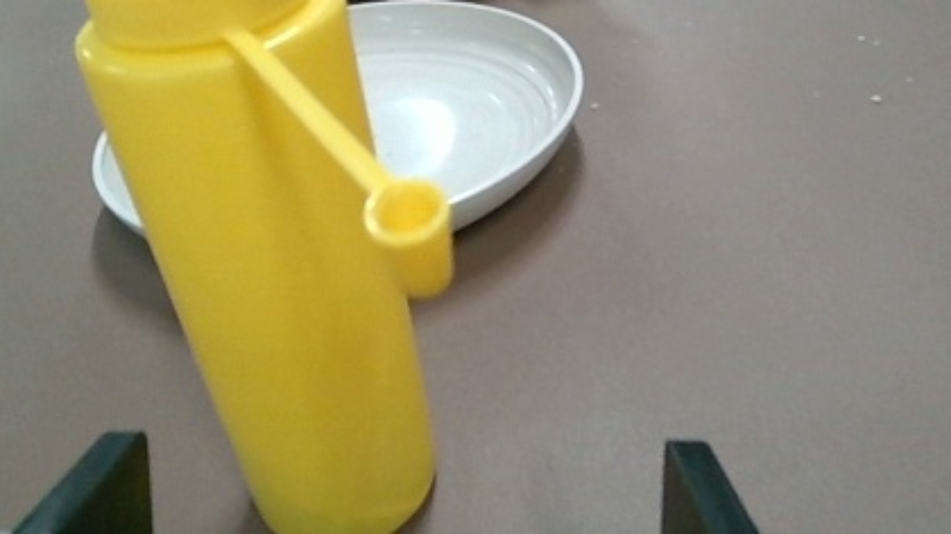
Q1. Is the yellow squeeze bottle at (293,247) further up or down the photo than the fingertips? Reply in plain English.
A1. In the photo, the yellow squeeze bottle at (293,247) appears further up.

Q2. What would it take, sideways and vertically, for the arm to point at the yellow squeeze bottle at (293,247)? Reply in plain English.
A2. Approximately 2.1 cm left and 4.1 cm up.

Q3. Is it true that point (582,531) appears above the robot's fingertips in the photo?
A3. No.

